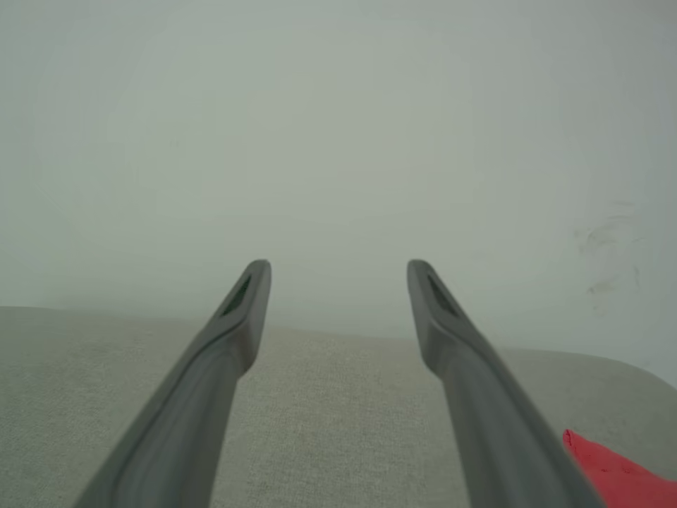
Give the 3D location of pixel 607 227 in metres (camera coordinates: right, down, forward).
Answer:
(0.435, -0.043, 0.551)

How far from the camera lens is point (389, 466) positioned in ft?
0.906

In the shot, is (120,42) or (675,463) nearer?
(675,463)

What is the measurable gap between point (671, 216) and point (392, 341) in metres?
0.491

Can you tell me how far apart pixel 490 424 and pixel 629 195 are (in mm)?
648

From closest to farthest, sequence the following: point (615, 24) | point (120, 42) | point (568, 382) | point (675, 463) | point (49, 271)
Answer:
point (675, 463) → point (568, 382) → point (615, 24) → point (120, 42) → point (49, 271)

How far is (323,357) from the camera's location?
42.3cm

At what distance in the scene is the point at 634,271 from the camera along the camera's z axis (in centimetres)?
56.4

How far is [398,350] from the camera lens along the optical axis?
0.444 meters

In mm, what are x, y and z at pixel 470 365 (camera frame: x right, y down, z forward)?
(28, 23, 73)

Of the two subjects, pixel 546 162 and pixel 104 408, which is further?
pixel 546 162

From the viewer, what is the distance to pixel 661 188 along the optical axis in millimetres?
521

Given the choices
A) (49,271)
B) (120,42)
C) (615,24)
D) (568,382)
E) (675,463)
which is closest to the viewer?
(675,463)

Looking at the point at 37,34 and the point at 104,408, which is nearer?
the point at 104,408

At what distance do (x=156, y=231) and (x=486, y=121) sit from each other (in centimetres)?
64.0

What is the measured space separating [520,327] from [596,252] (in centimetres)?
17.9

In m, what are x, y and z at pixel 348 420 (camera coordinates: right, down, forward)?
(0.009, 0.154, 0.320)

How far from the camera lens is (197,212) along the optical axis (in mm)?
665

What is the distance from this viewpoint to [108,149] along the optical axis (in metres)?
0.658

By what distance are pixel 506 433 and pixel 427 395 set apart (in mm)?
324

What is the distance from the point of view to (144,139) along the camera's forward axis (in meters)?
0.638

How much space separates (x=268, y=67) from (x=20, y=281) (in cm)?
80.0

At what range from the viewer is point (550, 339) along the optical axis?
0.625 meters
